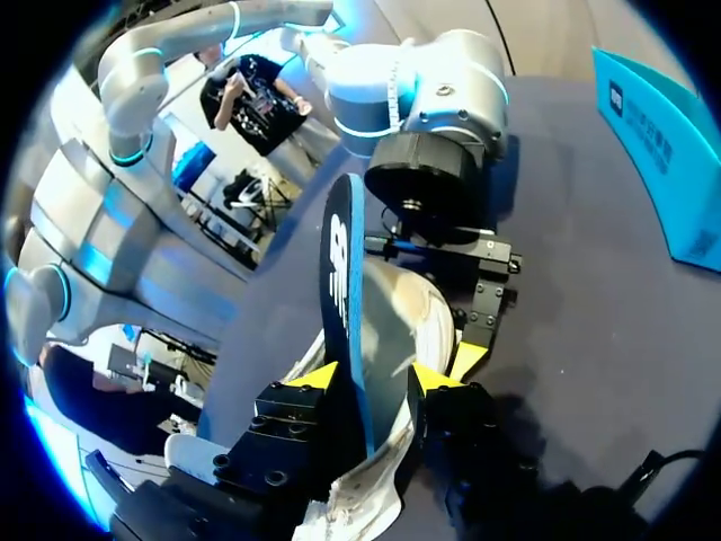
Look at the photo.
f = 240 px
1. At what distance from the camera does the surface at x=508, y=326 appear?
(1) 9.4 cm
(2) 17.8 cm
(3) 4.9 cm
2
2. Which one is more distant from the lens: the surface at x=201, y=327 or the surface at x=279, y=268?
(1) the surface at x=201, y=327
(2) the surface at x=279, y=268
1
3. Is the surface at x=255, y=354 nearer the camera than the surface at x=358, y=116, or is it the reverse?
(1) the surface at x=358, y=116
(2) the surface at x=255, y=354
1
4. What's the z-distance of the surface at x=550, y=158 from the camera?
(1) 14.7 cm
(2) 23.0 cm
2
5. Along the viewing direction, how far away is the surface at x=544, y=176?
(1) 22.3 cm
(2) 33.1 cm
1
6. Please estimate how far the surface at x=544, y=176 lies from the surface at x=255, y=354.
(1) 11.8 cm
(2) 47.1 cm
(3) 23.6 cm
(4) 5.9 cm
2
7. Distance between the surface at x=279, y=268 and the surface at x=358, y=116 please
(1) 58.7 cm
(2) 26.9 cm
2
